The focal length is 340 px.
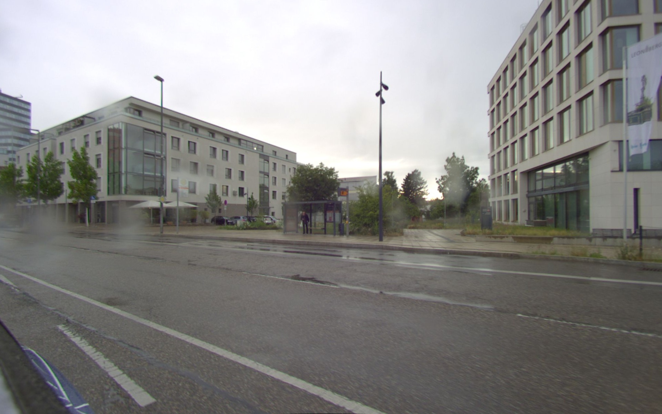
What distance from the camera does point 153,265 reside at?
10.4m

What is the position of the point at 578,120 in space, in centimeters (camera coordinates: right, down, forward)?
(1879, -613, 2555)

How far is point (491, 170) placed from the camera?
167 ft

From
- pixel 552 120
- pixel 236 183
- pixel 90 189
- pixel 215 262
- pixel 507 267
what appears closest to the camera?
pixel 507 267

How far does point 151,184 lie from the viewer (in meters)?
46.0

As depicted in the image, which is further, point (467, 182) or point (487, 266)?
point (467, 182)

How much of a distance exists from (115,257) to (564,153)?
31099mm

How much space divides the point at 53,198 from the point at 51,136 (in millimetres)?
23620

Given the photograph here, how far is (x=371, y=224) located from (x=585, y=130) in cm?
1658

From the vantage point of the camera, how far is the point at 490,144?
51.0m

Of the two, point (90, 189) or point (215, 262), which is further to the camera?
point (90, 189)

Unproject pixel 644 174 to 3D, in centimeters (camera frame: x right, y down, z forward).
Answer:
(1929, -182, 2079)

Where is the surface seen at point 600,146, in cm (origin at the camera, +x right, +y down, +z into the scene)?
(1825, -383, 2287)

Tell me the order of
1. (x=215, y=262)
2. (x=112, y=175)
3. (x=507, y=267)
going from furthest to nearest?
1. (x=112, y=175)
2. (x=215, y=262)
3. (x=507, y=267)

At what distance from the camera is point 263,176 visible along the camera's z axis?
71.0 m

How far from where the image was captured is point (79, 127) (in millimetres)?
52927

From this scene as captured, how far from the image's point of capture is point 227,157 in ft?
199

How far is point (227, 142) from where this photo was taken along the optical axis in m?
64.3

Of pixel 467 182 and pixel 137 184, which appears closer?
pixel 467 182

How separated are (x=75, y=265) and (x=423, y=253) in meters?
11.3

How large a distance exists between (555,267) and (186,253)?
12.9 meters

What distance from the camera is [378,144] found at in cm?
1718

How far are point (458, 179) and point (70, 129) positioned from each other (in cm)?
5672
